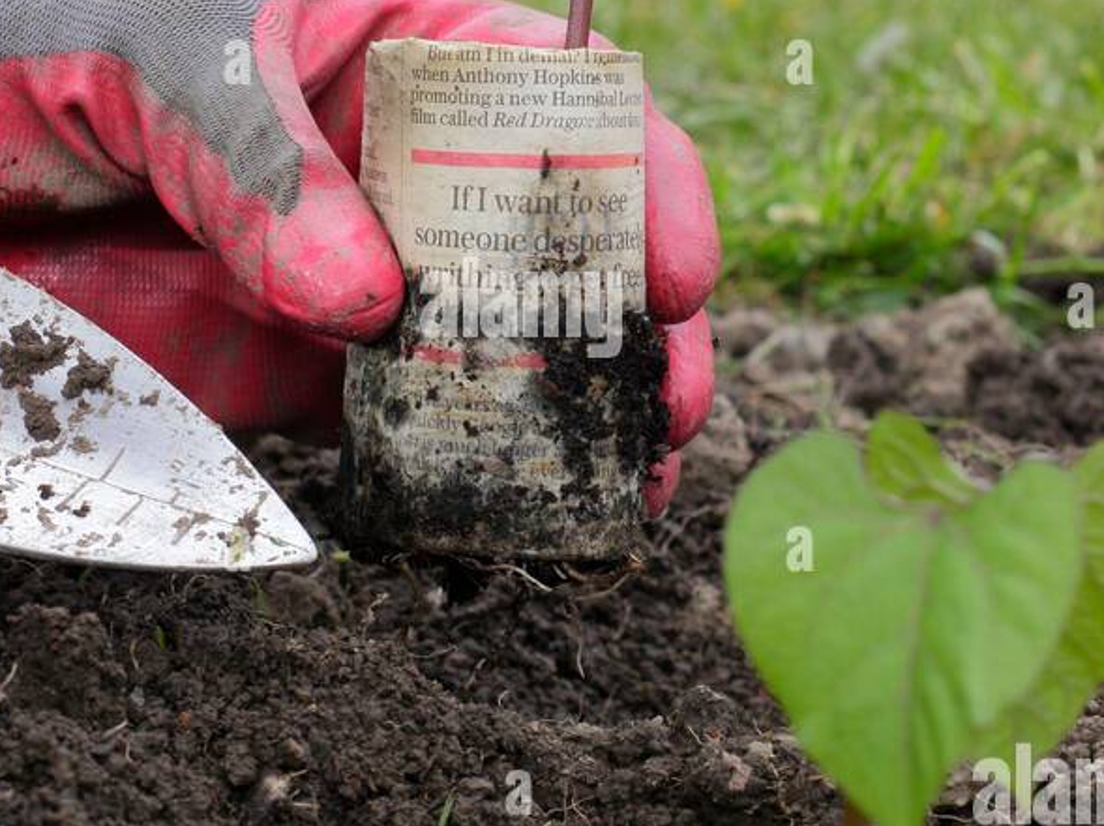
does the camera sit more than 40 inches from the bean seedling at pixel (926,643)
No.
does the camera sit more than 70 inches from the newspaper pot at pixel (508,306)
No.
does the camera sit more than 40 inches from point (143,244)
No.
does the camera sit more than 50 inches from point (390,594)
No.
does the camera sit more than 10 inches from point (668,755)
Yes.
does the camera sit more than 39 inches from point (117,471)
No.
